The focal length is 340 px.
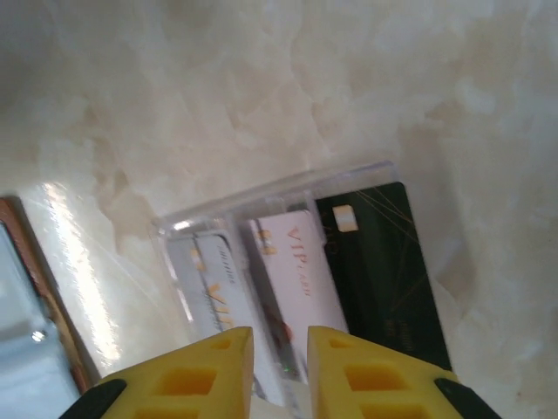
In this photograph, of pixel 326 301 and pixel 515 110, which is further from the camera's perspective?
pixel 515 110

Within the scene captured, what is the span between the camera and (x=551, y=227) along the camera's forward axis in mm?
203

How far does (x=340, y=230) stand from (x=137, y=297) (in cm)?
12.3

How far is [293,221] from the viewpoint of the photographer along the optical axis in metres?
0.141

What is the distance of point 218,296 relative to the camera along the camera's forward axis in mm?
164

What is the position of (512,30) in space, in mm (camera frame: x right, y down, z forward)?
(129, -101, 188)

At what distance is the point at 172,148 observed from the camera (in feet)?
0.607

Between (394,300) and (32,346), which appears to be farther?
(32,346)

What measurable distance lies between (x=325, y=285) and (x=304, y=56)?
0.121 m

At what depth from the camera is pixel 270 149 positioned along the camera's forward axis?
18.8 centimetres

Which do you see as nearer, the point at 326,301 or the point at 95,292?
the point at 326,301

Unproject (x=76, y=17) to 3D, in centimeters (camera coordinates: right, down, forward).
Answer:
(-10.4, -10.0, 17.4)

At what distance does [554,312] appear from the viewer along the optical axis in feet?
0.688

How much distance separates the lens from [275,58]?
0.182 m

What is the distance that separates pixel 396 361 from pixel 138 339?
171 mm

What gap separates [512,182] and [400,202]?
0.114m

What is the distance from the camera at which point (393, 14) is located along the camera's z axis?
0.183 meters
